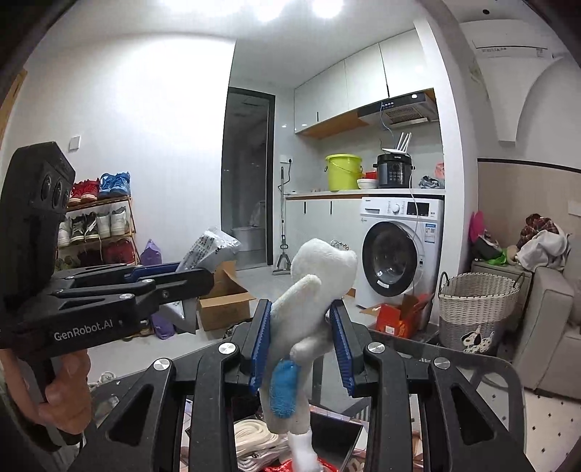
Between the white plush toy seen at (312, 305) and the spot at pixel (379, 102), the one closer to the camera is the white plush toy seen at (312, 305).
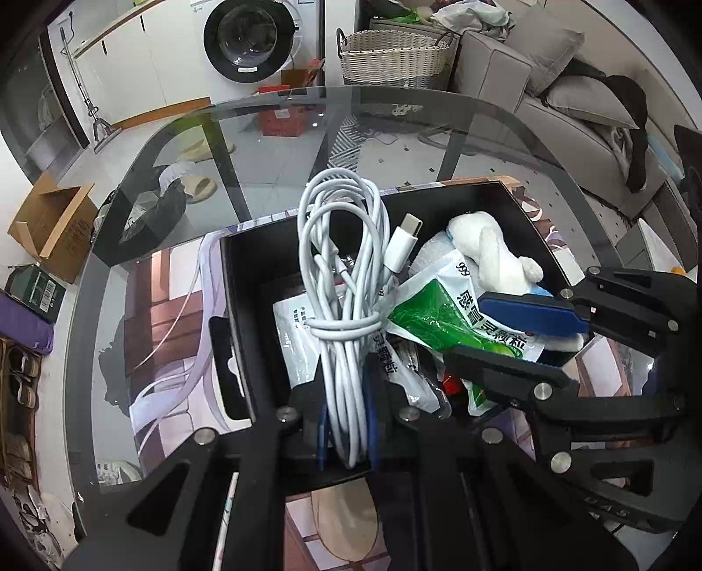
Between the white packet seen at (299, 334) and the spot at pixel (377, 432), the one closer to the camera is the spot at pixel (377, 432).
